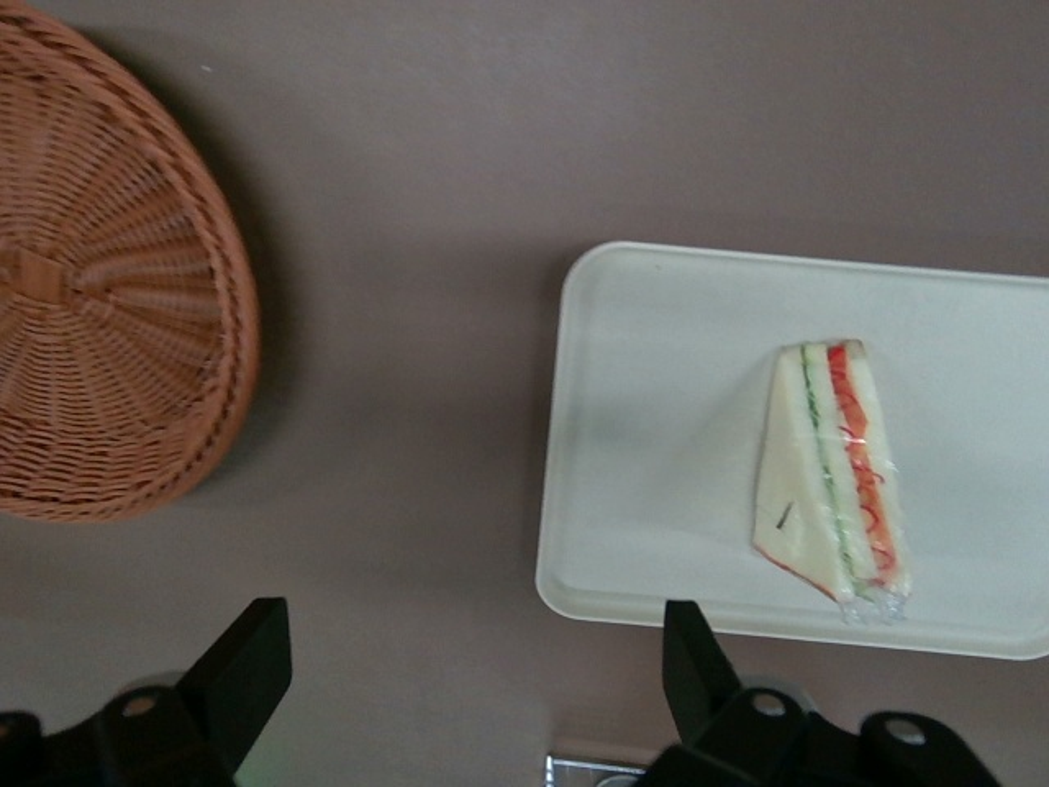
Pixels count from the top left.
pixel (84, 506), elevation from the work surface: 5.3 cm.
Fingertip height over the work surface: 24.6 cm.
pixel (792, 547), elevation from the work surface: 6.3 cm.
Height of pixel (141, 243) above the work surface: 1.7 cm.
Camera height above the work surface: 37.8 cm.
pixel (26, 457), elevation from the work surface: 2.9 cm.
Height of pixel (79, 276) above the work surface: 1.6 cm.
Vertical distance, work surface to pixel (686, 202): 0.0 cm.
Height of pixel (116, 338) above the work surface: 1.5 cm.
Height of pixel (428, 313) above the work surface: 0.0 cm.
